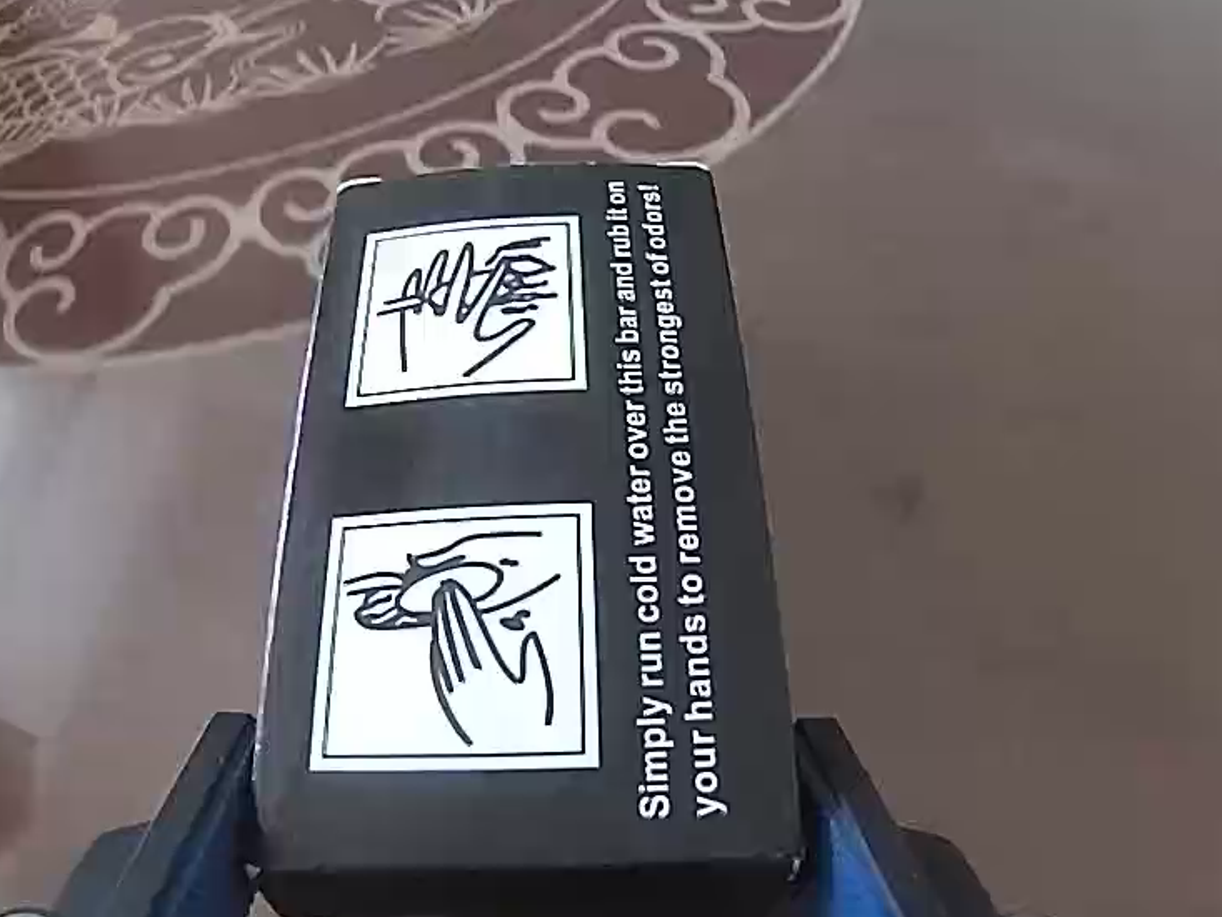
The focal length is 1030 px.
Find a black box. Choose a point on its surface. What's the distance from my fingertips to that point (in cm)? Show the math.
Where the fingertips would meet: pixel (521, 753), depth ≈ 12.9 cm
Black box: pixel (524, 529), depth ≈ 11.1 cm
Ahead = object depth − fingertip depth = 11.1 − 12.9 = -1.8 cm
Right of the fingertips ≈ 0.0 cm
Down from the fingertips ≈ -3.0 cm
Distance = √(ahead² + right² + down²) = √((-1.8)² + 0.0² + (-3.0)²) = 3.5 cm
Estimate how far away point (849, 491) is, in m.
0.152
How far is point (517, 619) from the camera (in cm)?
10.5
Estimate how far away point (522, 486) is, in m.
0.114
